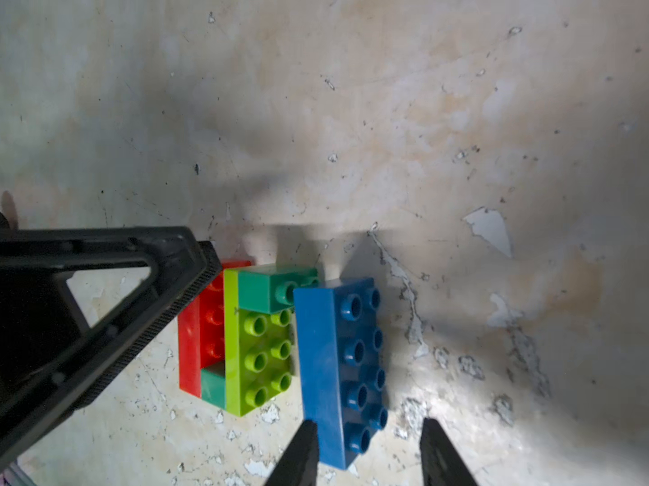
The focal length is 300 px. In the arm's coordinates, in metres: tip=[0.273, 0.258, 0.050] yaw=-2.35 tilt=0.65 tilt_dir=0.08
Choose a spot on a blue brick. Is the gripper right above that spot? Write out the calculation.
Blue brick: at (335, 365)
Where the gripper would land: (407, 386)
Error right in the image ≈ -0.013 m
Error up in the image ≈ 0.016 m
Image right, in the arm's axes = (cos(yaw), sin(yaw)) = (cos(-2.35), sin(-2.35)) = (-0.703, -0.711)
Image up, in the arm's axes = (-sin(yaw), cos(yaw)) = (0.711, -0.703)
Move = error right × image right + error up × image up = -0.013 × (-0.703, -0.711) + 0.016 × (0.711, -0.703) = (0.021, -0.002) m
New position = tip + move = (0.273, 0.258) + (0.021, -0.002) = (0.294, 0.256) m
Distance to move = √(0.021² + (-0.002)²) = 0.021 m
Lined up (within 0.02 m)? 0.021 ≥ 0.02, so no
